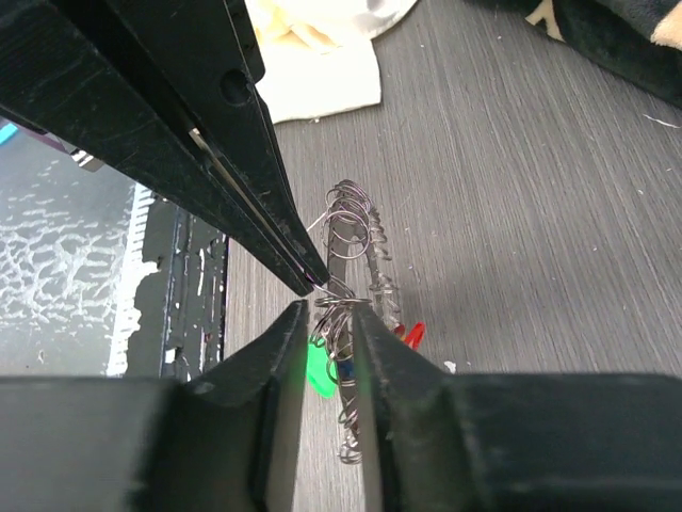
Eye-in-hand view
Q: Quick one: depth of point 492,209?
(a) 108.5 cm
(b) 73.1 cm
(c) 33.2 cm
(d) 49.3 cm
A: (c) 33.2 cm
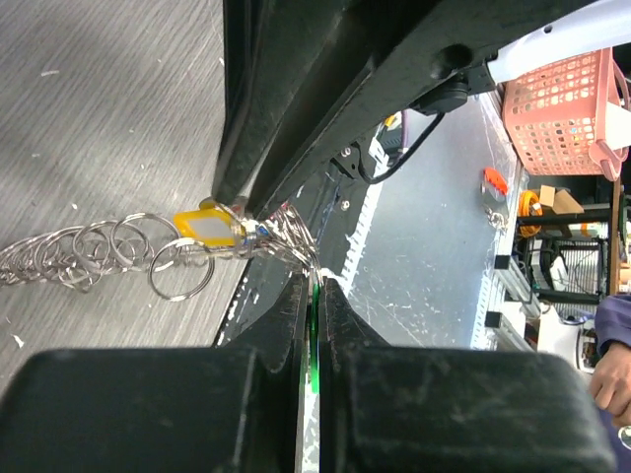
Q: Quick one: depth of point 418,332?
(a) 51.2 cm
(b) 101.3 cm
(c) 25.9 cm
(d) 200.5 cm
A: (a) 51.2 cm
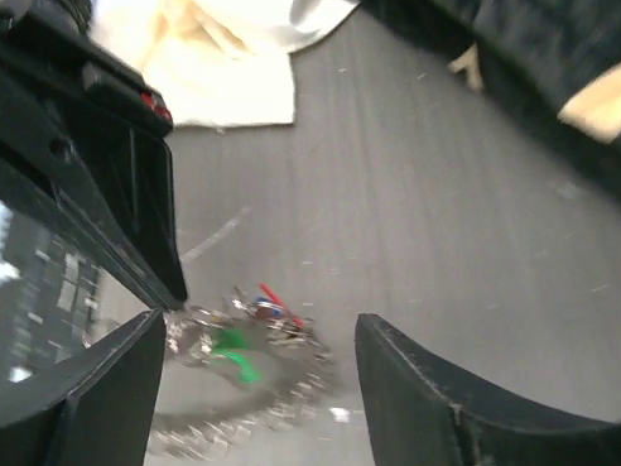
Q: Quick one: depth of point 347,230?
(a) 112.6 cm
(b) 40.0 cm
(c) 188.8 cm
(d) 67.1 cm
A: (b) 40.0 cm
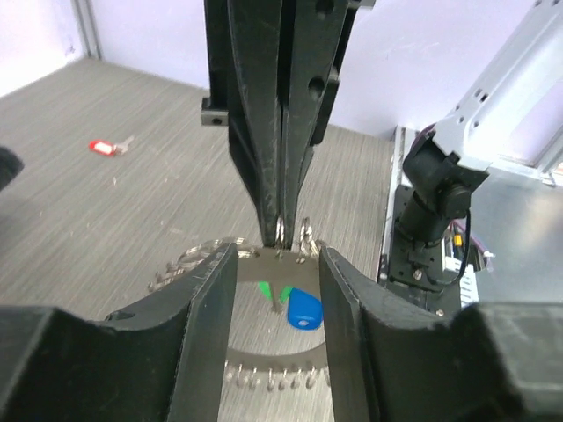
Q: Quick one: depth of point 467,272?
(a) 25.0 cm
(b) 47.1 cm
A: (b) 47.1 cm
